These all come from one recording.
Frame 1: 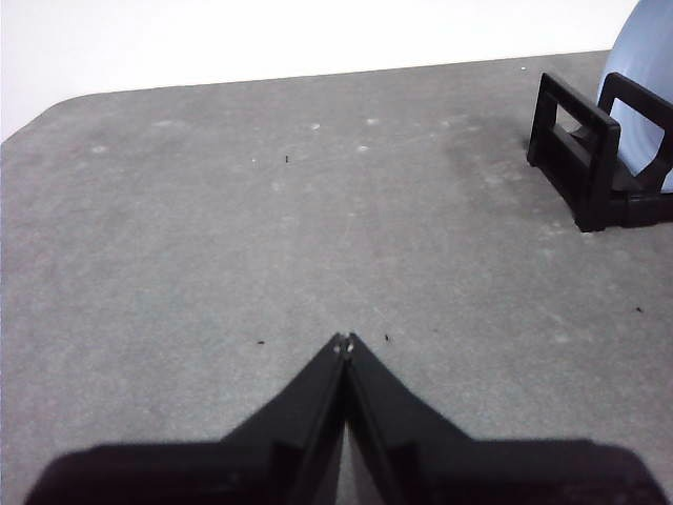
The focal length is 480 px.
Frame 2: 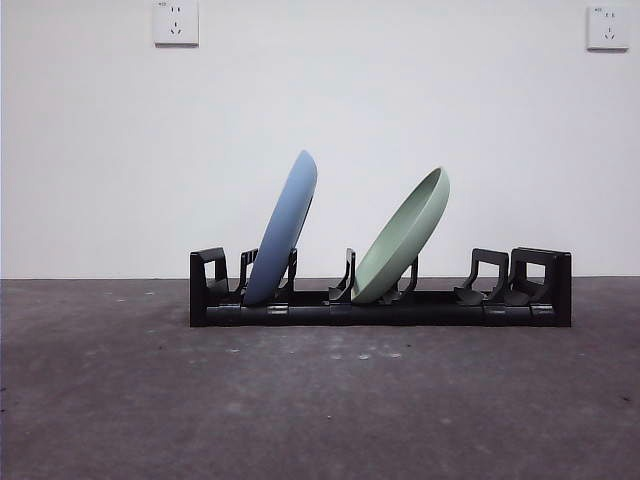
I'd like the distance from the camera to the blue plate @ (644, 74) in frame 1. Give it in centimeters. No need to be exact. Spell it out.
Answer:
Thirty-nine centimetres
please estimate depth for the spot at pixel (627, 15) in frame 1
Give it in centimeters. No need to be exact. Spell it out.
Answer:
Sixty-seven centimetres
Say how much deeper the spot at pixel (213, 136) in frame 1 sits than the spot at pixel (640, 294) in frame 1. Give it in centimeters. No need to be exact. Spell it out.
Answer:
Twenty-four centimetres
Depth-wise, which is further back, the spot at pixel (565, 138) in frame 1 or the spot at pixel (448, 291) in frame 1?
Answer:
The spot at pixel (565, 138) in frame 1
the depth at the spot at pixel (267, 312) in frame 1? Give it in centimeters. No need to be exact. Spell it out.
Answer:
Twenty-nine centimetres
